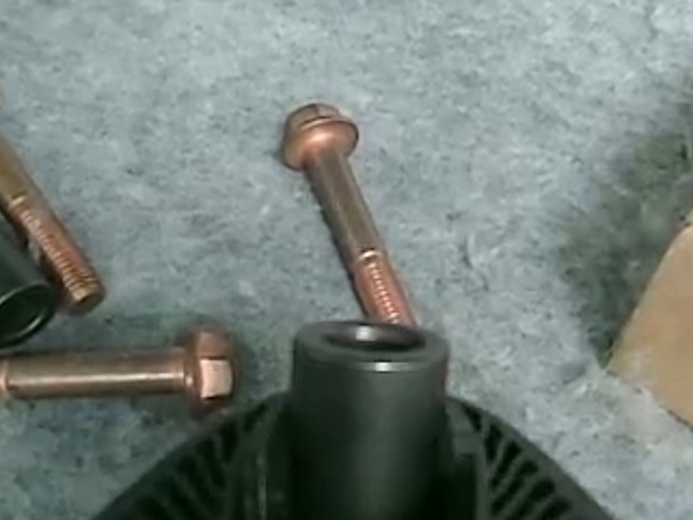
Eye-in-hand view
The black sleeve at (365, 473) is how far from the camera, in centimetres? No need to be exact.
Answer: It's 12 centimetres away.
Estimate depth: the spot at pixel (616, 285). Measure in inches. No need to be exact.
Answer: 9 inches from the camera.
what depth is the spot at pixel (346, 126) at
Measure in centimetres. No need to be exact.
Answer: Somewhere near 24 centimetres.
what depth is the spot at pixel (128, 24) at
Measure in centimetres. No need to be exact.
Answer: Roughly 28 centimetres from the viewpoint.
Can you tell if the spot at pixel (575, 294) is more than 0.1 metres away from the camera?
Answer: Yes
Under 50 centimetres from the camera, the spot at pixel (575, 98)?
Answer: Yes
